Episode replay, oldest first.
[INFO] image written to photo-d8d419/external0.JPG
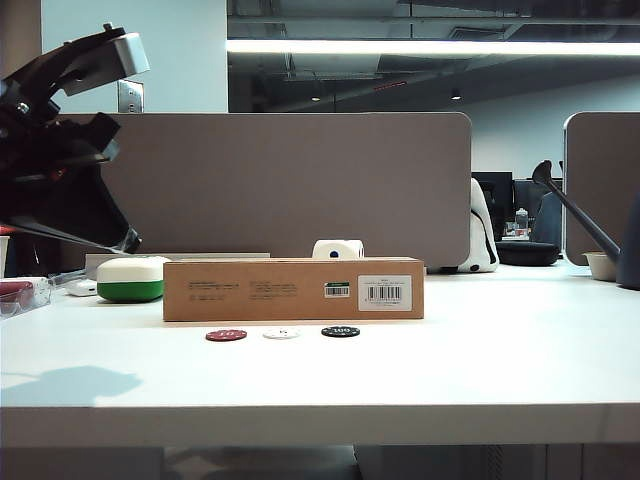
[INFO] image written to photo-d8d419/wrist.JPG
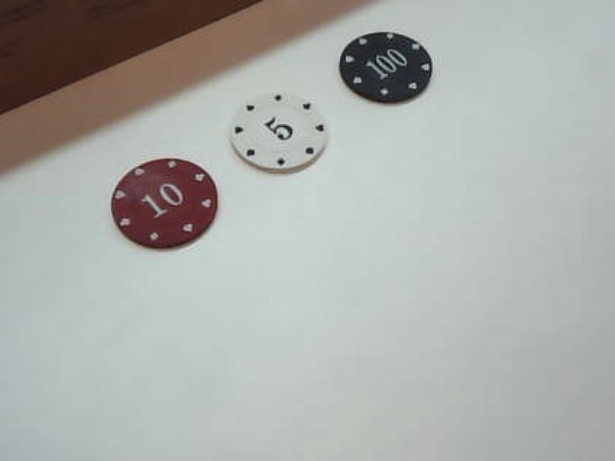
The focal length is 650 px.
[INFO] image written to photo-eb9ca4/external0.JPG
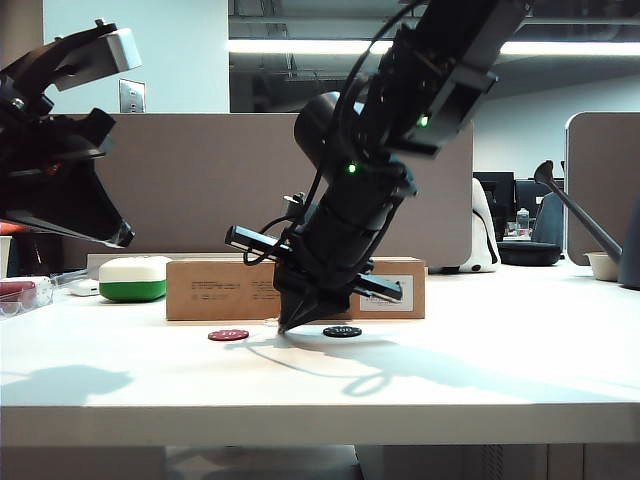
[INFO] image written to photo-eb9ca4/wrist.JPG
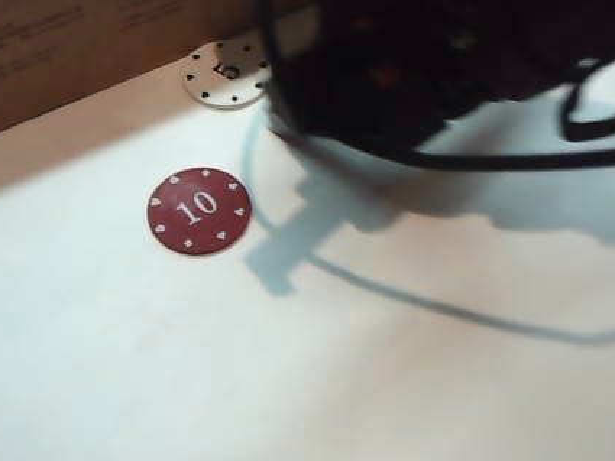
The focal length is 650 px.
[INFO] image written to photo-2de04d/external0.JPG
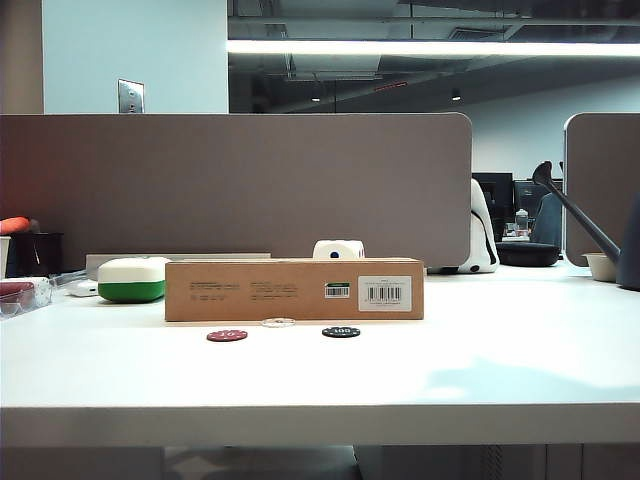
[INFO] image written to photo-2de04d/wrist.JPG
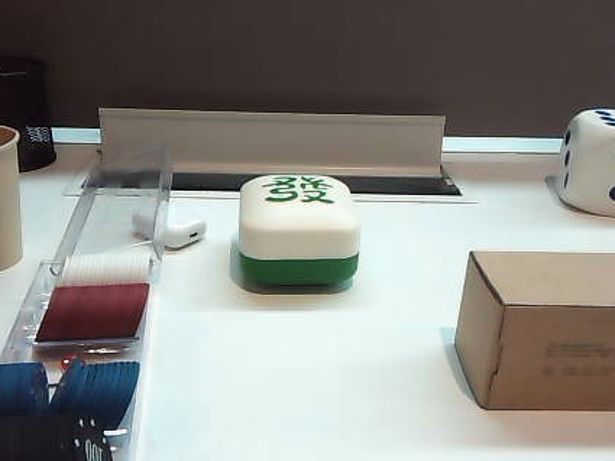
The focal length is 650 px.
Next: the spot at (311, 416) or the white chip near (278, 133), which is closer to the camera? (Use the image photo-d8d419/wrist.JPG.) the spot at (311, 416)
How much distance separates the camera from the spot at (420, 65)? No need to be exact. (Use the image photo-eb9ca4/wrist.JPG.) 187 millimeters
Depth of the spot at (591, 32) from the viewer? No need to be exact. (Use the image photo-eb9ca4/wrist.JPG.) 164 millimeters
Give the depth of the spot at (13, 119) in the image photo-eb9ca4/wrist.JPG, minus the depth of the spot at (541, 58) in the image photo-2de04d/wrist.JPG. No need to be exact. -463 millimeters
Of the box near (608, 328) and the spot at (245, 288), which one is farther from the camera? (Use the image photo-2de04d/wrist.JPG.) the spot at (245, 288)
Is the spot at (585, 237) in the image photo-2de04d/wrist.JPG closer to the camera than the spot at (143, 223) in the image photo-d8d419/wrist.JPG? no
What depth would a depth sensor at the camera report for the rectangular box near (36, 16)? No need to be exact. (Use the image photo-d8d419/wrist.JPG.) 245 millimeters
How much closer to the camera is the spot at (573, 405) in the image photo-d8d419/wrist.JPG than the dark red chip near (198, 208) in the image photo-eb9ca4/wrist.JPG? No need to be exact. 37 millimeters
